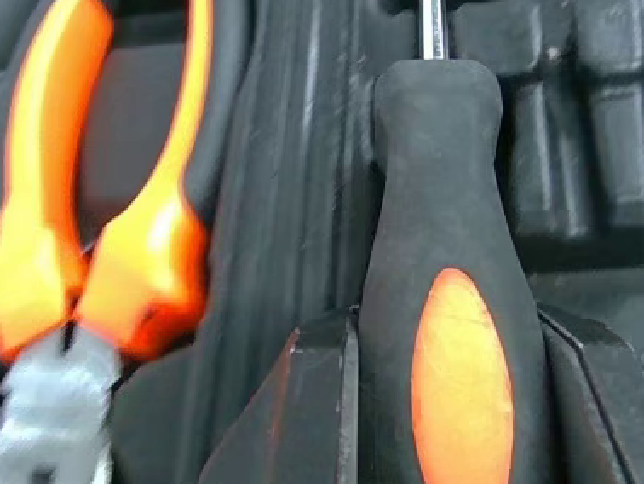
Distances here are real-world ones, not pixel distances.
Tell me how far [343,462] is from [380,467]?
1.0 cm

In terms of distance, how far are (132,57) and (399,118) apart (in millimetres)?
80

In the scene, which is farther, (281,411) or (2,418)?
(2,418)

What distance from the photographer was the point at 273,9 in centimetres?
14.6

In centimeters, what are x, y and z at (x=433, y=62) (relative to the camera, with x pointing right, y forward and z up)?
(1.8, 10.6, 2.8)

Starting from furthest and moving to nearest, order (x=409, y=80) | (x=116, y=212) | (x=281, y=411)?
1. (x=116, y=212)
2. (x=409, y=80)
3. (x=281, y=411)

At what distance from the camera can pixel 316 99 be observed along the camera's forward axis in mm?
129

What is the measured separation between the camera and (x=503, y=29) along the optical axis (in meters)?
0.132

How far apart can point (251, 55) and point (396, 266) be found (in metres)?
0.074

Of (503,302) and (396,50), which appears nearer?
(503,302)

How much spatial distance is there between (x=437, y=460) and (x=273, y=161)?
0.069 m

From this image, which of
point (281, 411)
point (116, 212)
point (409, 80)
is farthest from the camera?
point (116, 212)

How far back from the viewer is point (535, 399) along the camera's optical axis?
2.84 inches

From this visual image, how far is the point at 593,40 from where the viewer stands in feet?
0.403

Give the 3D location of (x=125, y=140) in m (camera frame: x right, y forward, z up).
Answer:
(-0.040, 0.142, 0.020)

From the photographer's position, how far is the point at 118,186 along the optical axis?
0.135 metres

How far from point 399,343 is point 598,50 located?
7.7 centimetres

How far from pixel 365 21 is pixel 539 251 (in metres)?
0.061

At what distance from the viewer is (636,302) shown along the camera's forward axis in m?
0.106

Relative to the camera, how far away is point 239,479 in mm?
63

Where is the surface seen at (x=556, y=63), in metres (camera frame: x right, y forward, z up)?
(0.045, 0.126, 0.034)

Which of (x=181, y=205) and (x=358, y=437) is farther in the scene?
(x=181, y=205)

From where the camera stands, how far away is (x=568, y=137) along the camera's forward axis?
118 mm
